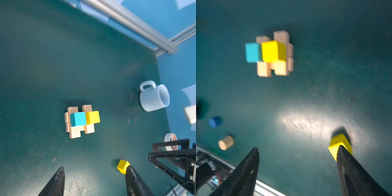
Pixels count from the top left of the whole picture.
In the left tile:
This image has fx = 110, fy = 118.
Input: Check whether the end effector's approach axis comes within 30 mm of the teal cube at pixel <78, 118>. Write 1 for yes and 0 for no.
Output: 0
Input: What is the projected distance from the fingertips to the yellow cube at pixel <93, 117> along the approach direction, in millimeters?
Output: 175 mm
Input: How far is the yellow cube at pixel <93, 117> laterally from where the fingertips are, in millimeters?
Output: 3 mm to the left
Input: If the end effector travels 60 mm straight along where it's pointed, does it stop short of the teal cube at pixel <78, 118>? Write 1 for yes and 0 for no.
Output: 1
